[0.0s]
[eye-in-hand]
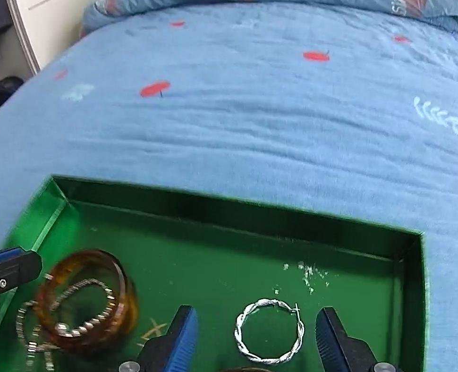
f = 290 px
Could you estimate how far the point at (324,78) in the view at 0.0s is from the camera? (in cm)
36.9
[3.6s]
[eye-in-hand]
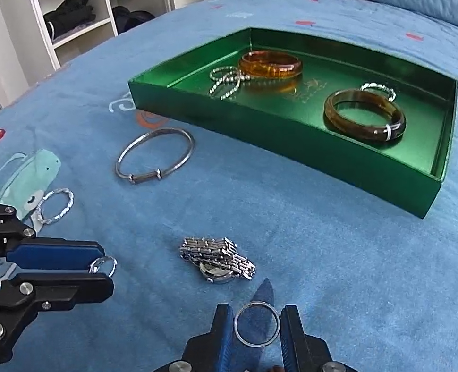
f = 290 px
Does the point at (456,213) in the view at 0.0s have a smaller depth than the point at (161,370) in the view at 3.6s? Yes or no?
no
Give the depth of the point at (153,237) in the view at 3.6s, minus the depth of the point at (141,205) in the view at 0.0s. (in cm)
-3.6
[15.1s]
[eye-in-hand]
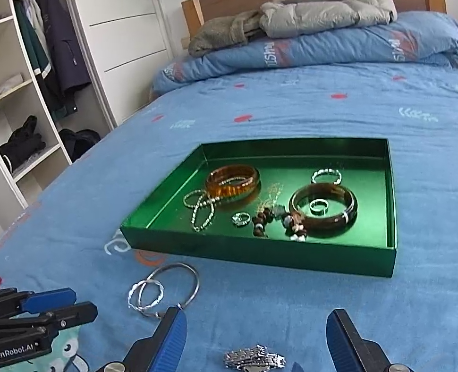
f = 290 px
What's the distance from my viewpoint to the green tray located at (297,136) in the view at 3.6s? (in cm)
19.5
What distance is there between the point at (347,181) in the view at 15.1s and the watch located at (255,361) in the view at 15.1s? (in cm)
25.6
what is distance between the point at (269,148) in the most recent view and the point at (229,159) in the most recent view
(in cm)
7.4
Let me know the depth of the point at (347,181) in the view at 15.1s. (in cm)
35.1
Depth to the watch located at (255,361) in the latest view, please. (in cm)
17.8
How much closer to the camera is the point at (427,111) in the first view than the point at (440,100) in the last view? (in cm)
26.6
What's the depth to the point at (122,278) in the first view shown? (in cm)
17.1
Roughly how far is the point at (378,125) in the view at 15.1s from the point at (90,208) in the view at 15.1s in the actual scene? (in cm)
55.7
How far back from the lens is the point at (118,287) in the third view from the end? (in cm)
16.8
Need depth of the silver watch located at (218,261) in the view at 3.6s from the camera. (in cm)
15.2
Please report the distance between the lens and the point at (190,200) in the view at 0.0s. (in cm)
19.6
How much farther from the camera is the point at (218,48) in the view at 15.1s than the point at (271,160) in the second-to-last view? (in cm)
108.8
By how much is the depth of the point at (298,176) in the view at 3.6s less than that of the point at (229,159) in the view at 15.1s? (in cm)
28.6
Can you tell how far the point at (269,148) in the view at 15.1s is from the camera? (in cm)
44.5
